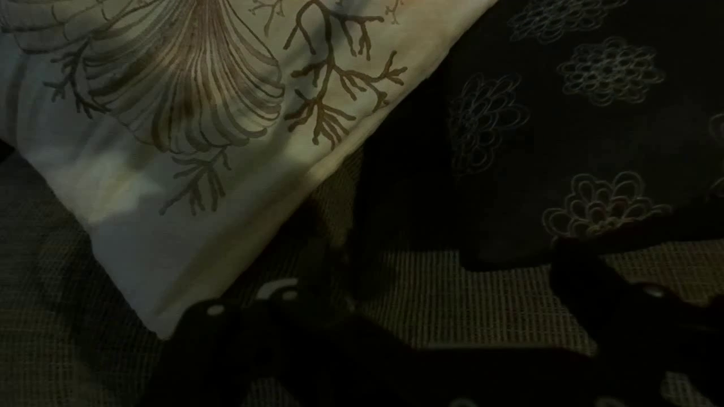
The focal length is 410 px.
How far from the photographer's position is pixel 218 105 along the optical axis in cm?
33.2

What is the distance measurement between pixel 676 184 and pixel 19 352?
454 millimetres

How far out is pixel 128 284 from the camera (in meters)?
0.32

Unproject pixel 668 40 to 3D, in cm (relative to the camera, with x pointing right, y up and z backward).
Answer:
(17.2, 9.3, -23.5)

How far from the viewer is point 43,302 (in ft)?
1.11

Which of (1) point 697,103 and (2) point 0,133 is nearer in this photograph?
(1) point 697,103

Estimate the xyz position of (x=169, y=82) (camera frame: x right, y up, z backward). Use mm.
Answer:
(-153, 97, -328)

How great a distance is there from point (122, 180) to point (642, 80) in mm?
365

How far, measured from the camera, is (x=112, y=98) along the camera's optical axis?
1.085 ft

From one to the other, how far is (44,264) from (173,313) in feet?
0.48

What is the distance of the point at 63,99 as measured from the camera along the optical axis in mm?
336

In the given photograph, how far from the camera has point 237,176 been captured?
32.6 cm

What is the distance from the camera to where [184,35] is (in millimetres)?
326

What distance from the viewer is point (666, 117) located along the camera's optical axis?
22.0 cm

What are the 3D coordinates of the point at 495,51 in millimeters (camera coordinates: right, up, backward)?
(96, 113, -305)

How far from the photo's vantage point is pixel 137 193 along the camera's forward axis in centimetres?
32.6

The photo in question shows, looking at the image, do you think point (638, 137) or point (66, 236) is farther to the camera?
point (66, 236)

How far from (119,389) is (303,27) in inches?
12.06

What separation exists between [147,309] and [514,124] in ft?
0.94

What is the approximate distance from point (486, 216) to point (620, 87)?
10.3 centimetres

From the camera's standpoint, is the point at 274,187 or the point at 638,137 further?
the point at 274,187
